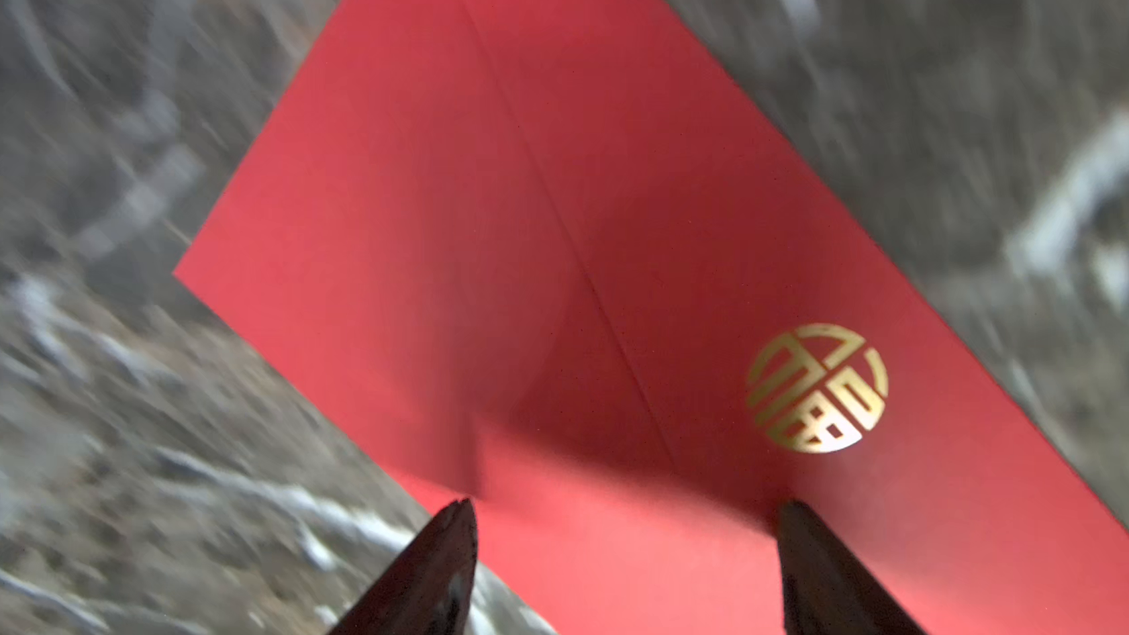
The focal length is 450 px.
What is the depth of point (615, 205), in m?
0.083
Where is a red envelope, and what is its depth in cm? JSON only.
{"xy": [609, 223], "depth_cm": 8.4}
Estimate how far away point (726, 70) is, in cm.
7.5
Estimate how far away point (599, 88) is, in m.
0.079
